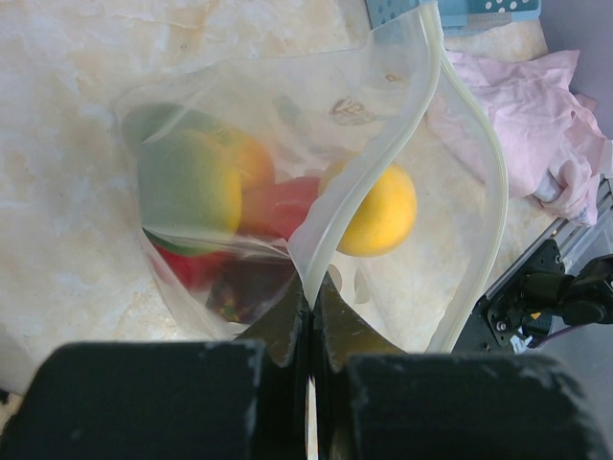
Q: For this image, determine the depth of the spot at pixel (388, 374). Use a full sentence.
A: The picture puts the spot at pixel (388, 374) at a depth of 3.2 centimetres.
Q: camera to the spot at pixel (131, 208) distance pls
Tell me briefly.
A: The spot at pixel (131, 208) sits 31.7 centimetres from the camera.
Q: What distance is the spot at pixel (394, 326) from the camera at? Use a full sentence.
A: The camera sees the spot at pixel (394, 326) at a depth of 45.9 centimetres.
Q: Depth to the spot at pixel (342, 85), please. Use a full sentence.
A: The spot at pixel (342, 85) has a depth from the camera of 40.9 centimetres.
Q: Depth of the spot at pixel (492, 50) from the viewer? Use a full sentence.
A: The distance between the lens and the spot at pixel (492, 50) is 53.7 centimetres.
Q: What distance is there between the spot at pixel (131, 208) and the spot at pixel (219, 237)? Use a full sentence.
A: The distance separating the spot at pixel (131, 208) and the spot at pixel (219, 237) is roughly 10.3 centimetres.
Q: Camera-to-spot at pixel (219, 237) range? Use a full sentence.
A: The z-distance from the camera to the spot at pixel (219, 237) is 26.8 centimetres.
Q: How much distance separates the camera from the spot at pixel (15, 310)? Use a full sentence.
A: Looking through the camera, the spot at pixel (15, 310) is about 28.0 centimetres away.
